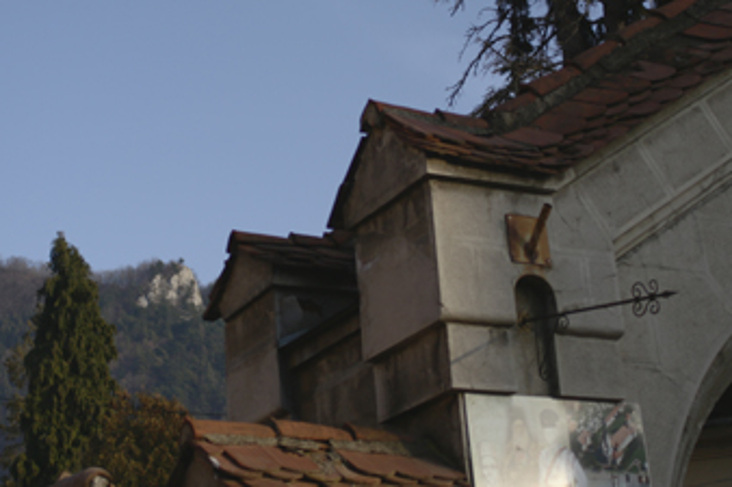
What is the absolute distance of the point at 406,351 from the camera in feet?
23.0

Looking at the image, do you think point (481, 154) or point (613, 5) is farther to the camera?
point (613, 5)

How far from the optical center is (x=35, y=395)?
171ft

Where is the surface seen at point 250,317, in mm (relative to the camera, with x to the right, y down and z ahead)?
(-753, 477, 8780)

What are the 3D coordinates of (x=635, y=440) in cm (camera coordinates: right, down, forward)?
(136, 100, 702)

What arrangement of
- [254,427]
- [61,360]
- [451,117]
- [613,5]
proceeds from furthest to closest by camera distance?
[61,360] > [613,5] > [451,117] > [254,427]

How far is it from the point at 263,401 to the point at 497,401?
219 cm

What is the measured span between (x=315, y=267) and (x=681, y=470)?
2562 mm

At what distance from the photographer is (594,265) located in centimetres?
727

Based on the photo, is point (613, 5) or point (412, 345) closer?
point (412, 345)

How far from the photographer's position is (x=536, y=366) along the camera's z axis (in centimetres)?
697

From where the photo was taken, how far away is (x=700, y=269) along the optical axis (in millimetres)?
7696

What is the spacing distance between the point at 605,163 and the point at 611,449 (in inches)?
61.6

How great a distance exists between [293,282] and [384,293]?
4.87 ft

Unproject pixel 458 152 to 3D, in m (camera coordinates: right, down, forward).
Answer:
(0.46, -0.46, 6.87)

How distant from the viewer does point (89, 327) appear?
54.2 meters

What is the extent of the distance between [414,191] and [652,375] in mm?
1641

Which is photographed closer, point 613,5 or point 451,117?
point 451,117

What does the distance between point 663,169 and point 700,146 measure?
0.33 meters

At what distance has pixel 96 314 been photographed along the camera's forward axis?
54.8 metres

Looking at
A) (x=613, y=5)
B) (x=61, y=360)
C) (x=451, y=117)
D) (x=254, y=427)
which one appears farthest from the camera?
(x=61, y=360)

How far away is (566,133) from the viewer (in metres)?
7.56

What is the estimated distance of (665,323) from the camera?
7470 mm
